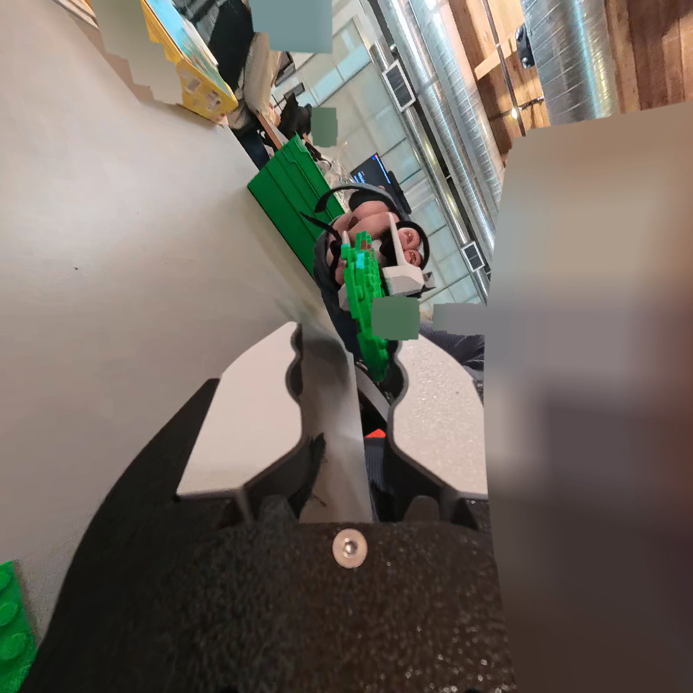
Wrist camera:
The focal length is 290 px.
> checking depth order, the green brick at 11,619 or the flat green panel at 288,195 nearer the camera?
green brick
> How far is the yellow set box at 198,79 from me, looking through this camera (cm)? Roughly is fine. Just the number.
43
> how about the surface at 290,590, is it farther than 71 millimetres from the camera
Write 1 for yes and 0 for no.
0
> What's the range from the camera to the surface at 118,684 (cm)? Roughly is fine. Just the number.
4
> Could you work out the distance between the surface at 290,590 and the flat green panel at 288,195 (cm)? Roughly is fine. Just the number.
60
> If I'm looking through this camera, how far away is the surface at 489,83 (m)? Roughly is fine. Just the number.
4.11
